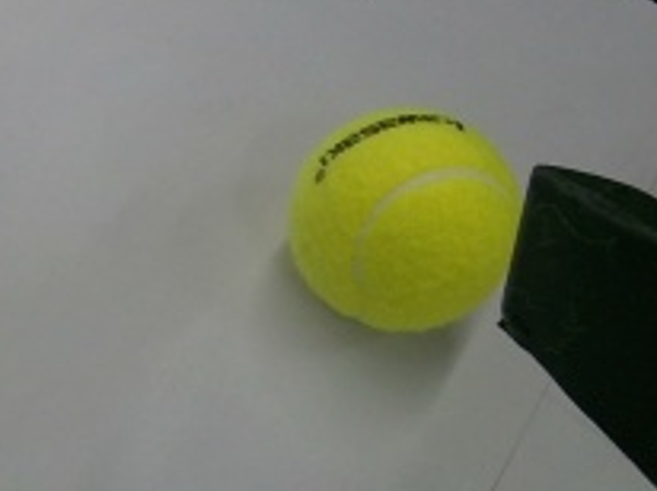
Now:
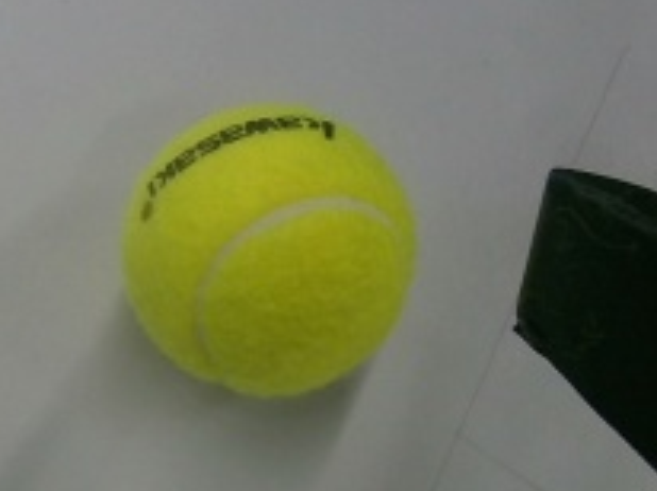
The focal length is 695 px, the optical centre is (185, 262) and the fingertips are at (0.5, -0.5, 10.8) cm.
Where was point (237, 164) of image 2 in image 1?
[394, 142]
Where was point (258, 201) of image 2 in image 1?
[411, 167]
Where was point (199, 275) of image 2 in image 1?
[362, 219]
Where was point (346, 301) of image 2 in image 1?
[472, 245]
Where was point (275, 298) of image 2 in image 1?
[420, 237]
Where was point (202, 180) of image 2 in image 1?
[367, 152]
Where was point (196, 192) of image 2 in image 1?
[362, 160]
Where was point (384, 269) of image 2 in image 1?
[501, 226]
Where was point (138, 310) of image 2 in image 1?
[300, 254]
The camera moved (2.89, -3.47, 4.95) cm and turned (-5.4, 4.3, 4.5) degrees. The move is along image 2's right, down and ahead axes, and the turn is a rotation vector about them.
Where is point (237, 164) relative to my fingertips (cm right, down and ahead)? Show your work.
In image 1: (394, 142)
Lens distortion: small
Without the rotation = (394, 142) rotated by (5.4, -4.3, -4.5) degrees = (330, 62)
Shift in y = 62 − 164 = -102 px
Pixels from centre = 62 − 262 = -200 px
Depth = (focal length × move down − pixels from centre × move ahead) / shift = (695 × (-3.47) − (-200) × 4.95) / (-102) = (-2411.65 − (-990)) / (-102) = -1421.65 / (-102) = 13.9 cm
Right of the camera = (x − centre x) × depth / focal length = (237 − 185) × 13.9 / 695 = 1.0 cm
Down from the camera = (y − centre y) × depth / focal length = (164 − 262) × 13.9 / 695 = -2.0 cm
From the fingertips = (right, down, depth) − fingertips = (1.0, -2.0, 13.9) − (0.5, -0.5, 10.8) = (0.5, -1.5, 3.1) cm
Between the fingers? no
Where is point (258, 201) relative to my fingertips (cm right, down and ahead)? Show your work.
In image 1: (411, 167)
Lens distortion: small
Without the rotation = (411, 167) rotated by (5.4, -4.3, -4.5) degrees = (348, 86)
Shift in y = 86 − 201 = -115 px
Pixels from centre = 86 − 262 = -176 px
Depth = (focal length × move down − pixels from centre × move ahead) / shift = (695 × (-3.47) − (-176) × 4.95) / (-115) = (-2411.65 − (-871.2)) / (-115) = -1540.45 / (-115) = 13.4 cm
Right of the camera = (x − centre x) × depth / focal length = (258 − 185) × 13.4 / 695 = 1.4 cm
Down from the camera = (y − centre y) × depth / focal length = (201 − 262) × 13.4 / 695 = -1.2 cm
From the fingertips = (right, down, depth) − fingertips = (1.4, -1.2, 13.4) − (0.5, -0.5, 10.8) = (0.9, -0.7, 2.6) cm
Between the fingers? no
